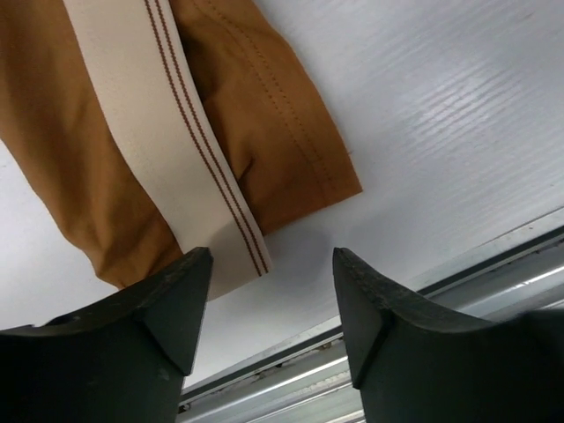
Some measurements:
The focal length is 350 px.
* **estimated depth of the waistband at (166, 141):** 0.132 meters
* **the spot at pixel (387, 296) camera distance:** 0.089 meters
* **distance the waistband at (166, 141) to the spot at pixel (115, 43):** 0.039 meters
